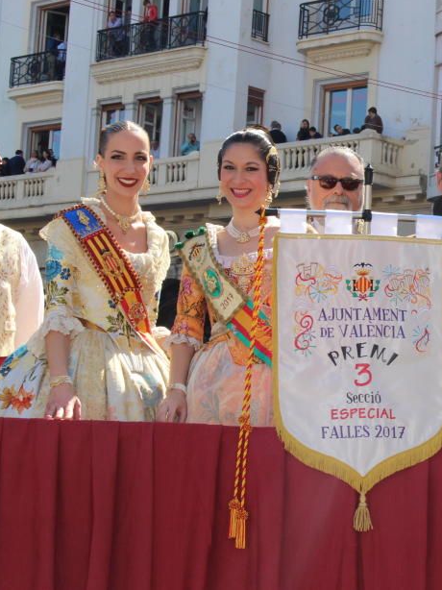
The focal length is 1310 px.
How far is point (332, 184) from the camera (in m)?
5.648
